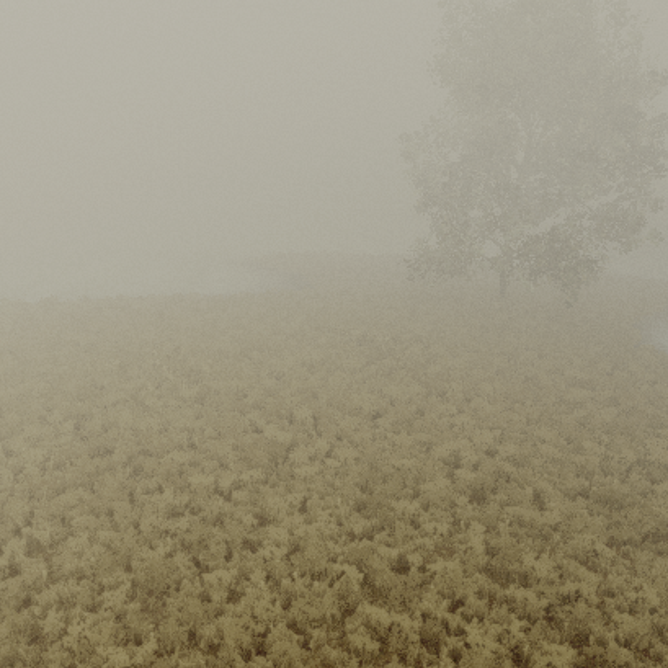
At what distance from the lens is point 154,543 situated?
1021 centimetres

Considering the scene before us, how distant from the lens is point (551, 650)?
26.9 feet

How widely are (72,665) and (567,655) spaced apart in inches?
301

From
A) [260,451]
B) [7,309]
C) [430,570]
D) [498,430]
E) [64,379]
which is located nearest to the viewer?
[430,570]

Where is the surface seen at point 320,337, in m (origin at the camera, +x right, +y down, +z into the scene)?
(-0.65, 0.17, 23.69)

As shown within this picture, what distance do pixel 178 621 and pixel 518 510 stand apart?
763 cm

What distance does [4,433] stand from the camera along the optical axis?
1380 cm

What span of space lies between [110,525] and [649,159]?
28.8 metres

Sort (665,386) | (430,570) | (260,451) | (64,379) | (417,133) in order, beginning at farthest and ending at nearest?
(417,133) → (665,386) → (64,379) → (260,451) → (430,570)

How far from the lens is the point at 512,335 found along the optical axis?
2631 cm

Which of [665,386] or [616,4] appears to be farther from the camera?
[616,4]

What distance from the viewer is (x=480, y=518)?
1192cm

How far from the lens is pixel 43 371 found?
18.4 m

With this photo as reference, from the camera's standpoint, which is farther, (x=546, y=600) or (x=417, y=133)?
(x=417, y=133)

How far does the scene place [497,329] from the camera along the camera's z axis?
1072 inches

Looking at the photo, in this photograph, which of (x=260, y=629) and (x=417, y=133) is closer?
(x=260, y=629)

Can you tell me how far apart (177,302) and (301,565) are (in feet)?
74.0

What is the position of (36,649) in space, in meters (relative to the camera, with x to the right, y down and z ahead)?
(-4.60, 4.87, 7.75)

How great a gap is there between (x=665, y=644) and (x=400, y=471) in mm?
6030

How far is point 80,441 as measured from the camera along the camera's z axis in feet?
47.0
